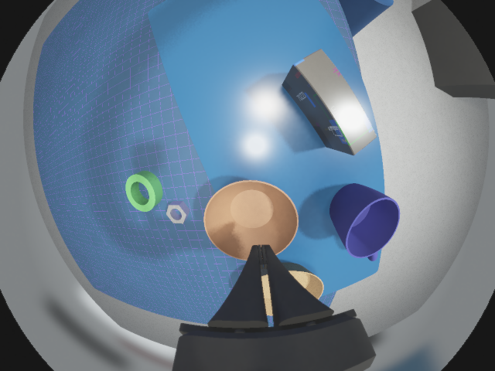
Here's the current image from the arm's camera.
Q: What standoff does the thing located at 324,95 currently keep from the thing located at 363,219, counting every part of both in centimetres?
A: 5.0
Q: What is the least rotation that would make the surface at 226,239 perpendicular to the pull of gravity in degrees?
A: 61
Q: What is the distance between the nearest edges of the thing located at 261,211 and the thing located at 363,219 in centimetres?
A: 4.6
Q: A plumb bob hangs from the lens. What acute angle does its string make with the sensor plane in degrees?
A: 71
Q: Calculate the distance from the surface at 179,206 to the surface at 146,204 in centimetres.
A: 4.6
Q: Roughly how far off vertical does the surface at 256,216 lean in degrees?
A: 90
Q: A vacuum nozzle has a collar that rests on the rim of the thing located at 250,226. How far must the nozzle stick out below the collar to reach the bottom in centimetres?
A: 3.5
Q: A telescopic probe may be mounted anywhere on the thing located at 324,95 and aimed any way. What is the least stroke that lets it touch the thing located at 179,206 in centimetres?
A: 17.6
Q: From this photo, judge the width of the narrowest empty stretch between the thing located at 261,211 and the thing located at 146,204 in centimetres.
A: 7.4
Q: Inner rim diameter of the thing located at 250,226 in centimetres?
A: 9.2
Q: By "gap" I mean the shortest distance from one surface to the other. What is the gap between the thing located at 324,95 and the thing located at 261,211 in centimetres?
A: 6.4
